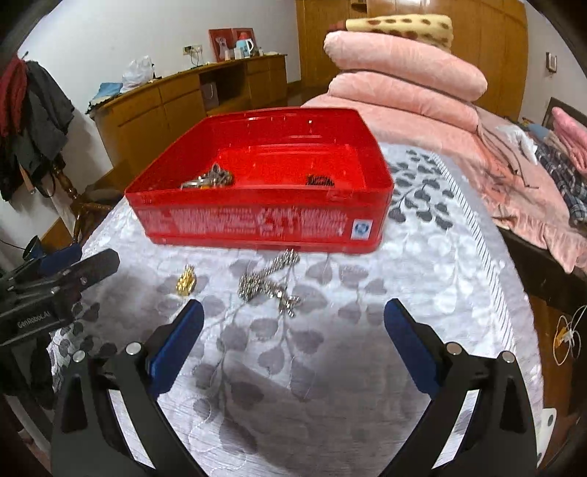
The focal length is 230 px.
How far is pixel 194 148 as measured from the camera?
0.296 metres

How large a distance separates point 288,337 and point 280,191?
10.2 centimetres

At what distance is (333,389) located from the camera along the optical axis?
121mm

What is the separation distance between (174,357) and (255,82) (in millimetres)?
2484

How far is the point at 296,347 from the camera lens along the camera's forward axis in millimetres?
143

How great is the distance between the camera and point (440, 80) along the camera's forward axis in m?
0.521

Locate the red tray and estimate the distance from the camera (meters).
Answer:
[257,220], 0.176 meters

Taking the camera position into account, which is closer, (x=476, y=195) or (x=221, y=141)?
(x=476, y=195)

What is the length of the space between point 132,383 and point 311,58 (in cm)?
419.5

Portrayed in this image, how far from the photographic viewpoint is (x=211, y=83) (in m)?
1.486

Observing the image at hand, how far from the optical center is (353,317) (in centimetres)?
15.5

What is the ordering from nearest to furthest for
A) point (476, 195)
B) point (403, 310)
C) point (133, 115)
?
point (403, 310)
point (476, 195)
point (133, 115)

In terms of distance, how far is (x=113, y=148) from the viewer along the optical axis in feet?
3.747

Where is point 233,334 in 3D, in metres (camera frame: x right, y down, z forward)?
(-0.044, 0.068, 0.151)

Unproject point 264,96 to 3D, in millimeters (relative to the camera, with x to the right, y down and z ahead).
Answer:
(-329, -1574, 2093)

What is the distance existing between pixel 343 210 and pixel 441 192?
0.189 meters

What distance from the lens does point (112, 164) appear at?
1.311 meters

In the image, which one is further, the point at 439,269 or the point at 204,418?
the point at 439,269
